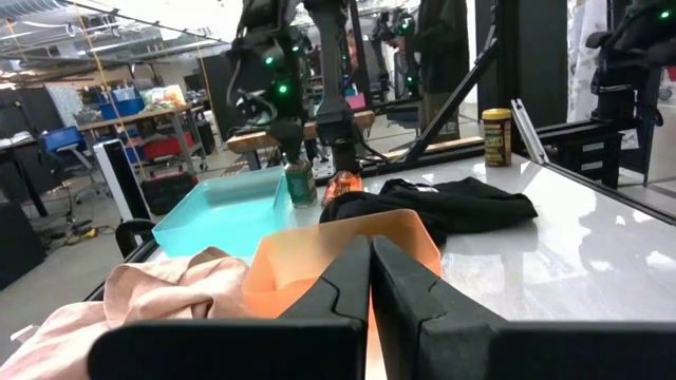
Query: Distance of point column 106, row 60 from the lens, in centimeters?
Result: Looking through the camera, point column 106, row 60 is about 416 cm away.
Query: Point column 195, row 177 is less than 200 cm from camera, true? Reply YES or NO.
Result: NO
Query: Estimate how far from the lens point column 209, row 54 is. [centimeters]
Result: The estimated depth of point column 209, row 54 from the camera is 420 cm.
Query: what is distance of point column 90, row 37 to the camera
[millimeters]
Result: In camera coordinates, point column 90, row 37 has a depth of 4035 mm.
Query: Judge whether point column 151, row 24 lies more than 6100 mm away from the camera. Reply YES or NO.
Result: NO
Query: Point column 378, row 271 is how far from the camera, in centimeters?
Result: The z-distance from the camera to point column 378, row 271 is 8 cm.
